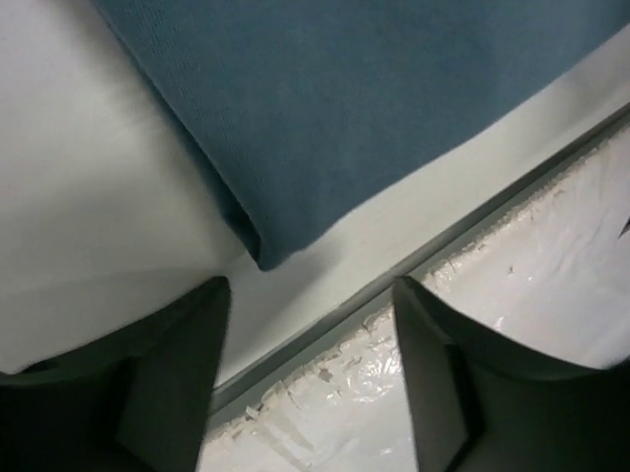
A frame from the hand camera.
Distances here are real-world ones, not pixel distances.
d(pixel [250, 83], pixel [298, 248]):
57 millimeters
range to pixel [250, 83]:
106 millimeters
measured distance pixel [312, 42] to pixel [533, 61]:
99 millimeters
